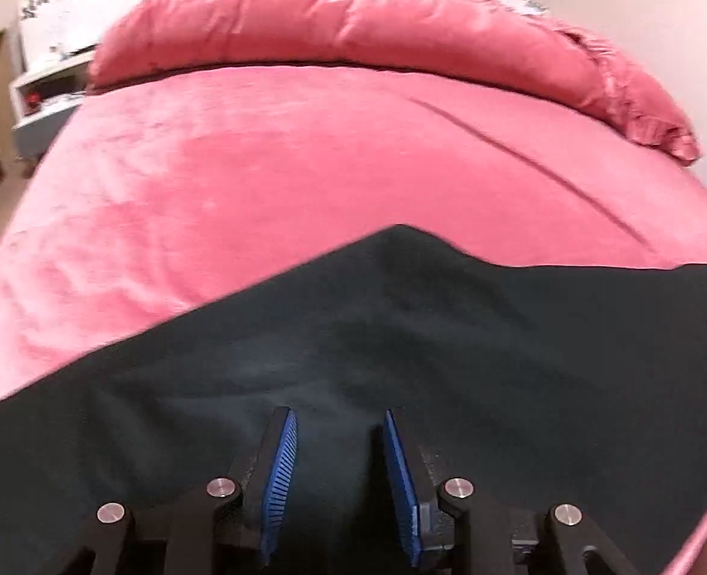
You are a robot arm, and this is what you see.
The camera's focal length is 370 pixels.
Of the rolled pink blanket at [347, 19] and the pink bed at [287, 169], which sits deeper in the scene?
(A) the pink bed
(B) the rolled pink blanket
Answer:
(B) the rolled pink blanket
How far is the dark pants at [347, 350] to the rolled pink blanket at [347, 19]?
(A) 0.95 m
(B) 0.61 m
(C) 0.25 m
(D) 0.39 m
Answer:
(B) 0.61 m
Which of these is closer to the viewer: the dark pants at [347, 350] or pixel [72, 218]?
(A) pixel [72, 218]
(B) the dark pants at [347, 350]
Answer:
(B) the dark pants at [347, 350]
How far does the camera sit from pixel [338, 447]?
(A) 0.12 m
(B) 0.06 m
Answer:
(A) 0.12 m
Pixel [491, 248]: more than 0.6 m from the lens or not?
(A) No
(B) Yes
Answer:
(A) No
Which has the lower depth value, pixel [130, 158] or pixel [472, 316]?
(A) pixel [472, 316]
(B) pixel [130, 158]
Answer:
(A) pixel [472, 316]
